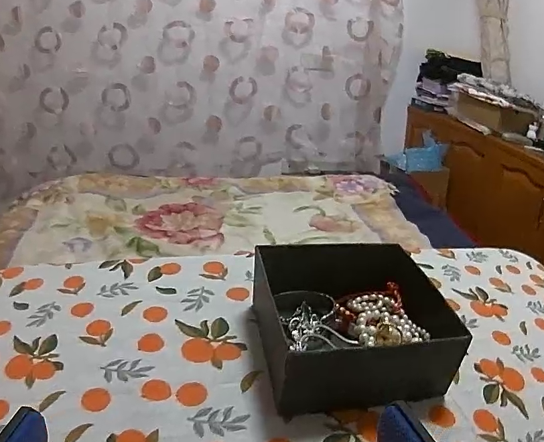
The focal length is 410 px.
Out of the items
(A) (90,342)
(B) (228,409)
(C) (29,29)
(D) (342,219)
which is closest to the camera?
(B) (228,409)

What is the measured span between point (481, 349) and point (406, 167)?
174.9 centimetres

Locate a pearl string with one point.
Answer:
(388, 329)

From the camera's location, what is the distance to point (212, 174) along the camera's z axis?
2220 mm

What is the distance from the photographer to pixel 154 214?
4.058 ft

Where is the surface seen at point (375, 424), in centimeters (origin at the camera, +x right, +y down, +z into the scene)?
(7.1, 12.8, 23.8)

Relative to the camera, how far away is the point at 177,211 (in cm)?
124.7

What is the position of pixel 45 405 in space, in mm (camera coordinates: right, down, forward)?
(-150, 120, 224)

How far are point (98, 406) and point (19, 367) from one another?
0.267 feet

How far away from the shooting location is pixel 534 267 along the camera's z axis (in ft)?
1.535

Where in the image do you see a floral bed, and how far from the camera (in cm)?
(208,219), 121.0 cm

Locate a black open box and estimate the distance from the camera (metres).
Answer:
(368, 366), 0.233 metres

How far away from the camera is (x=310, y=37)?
2.035 m

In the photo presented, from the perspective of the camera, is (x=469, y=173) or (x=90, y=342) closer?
(x=90, y=342)

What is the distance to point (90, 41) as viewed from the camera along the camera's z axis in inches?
70.41

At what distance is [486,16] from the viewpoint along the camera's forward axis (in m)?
1.847

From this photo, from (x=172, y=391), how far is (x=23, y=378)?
0.114m

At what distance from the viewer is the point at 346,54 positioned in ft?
6.870

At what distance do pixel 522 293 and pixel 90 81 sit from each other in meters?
2.040

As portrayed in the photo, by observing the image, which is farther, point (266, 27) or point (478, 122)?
point (266, 27)
